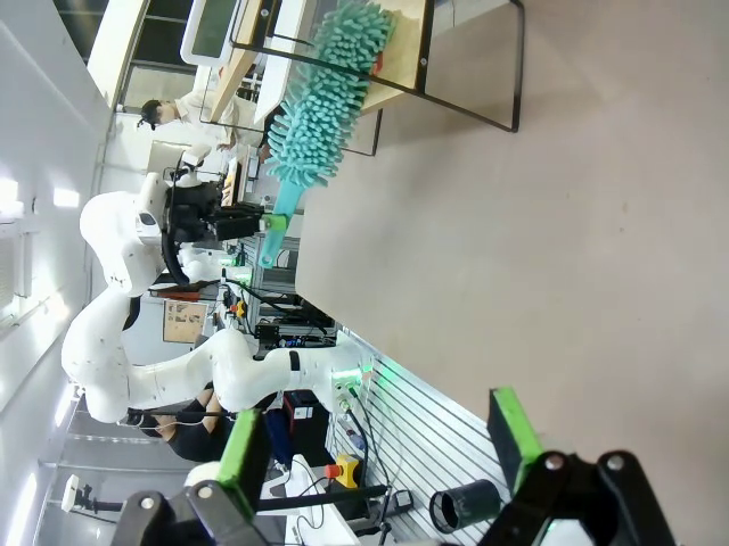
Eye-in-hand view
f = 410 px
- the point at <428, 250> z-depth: 64.6 cm
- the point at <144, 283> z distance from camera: 59.4 cm
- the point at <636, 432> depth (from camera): 31.4 cm
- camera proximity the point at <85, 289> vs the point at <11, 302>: the point at <11, 302>
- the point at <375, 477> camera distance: 98.6 cm
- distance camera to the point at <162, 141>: 494.0 cm
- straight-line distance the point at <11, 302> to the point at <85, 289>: 247.8 cm
